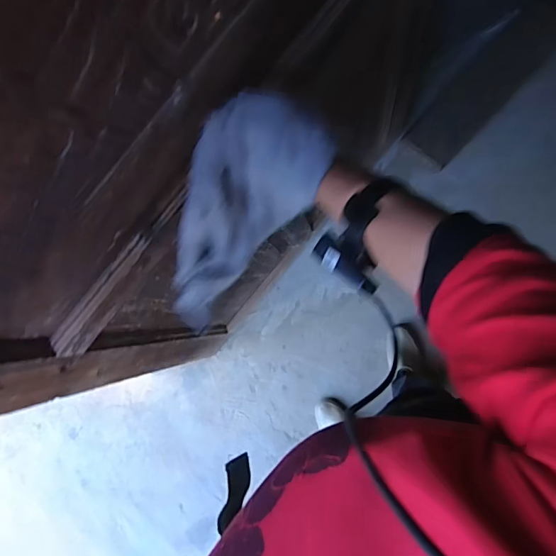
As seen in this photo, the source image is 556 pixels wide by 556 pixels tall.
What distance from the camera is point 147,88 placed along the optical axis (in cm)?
35.3

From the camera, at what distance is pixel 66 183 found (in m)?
0.351

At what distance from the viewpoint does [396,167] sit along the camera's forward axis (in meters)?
1.209

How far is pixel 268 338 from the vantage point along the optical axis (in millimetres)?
1239

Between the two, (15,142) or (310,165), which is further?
(310,165)

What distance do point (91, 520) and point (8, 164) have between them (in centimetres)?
127.9

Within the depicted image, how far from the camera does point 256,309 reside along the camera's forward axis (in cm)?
123.9

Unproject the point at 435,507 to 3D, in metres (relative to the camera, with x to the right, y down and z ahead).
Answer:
(0.064, 0.093, 0.183)

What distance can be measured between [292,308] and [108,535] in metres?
0.811

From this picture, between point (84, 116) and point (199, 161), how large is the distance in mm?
149

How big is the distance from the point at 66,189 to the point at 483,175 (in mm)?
1119

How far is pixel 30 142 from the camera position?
11.78 inches

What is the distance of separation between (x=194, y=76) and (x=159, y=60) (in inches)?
1.94

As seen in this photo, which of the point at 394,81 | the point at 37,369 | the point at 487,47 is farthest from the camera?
the point at 487,47

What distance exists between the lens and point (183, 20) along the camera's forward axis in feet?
1.097

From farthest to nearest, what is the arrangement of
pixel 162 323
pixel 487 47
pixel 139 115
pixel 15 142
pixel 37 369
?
pixel 487 47, pixel 162 323, pixel 37 369, pixel 139 115, pixel 15 142

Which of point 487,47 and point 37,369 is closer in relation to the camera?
point 37,369

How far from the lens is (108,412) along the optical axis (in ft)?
4.183

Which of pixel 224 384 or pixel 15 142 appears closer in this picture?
pixel 15 142

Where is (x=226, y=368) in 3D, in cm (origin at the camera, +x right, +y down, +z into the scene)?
(-14.4, 25.3, 125.8)

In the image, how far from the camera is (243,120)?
0.446 metres

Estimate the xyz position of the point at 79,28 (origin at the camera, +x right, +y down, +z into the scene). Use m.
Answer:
(-0.120, -0.150, 0.271)

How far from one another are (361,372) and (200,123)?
89.4cm
